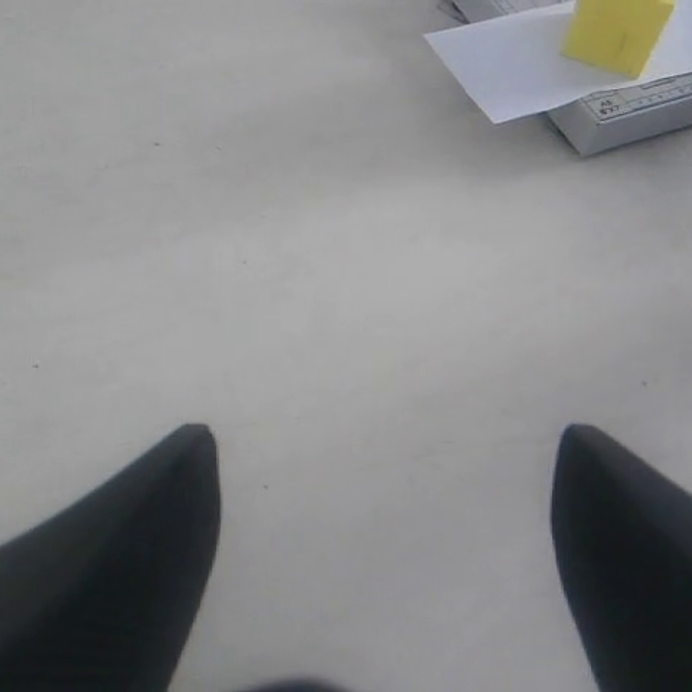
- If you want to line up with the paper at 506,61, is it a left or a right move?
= right
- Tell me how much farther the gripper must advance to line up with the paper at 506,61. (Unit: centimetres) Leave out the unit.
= 43
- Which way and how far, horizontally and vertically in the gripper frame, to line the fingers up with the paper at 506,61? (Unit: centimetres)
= 9 to the right; 7 up
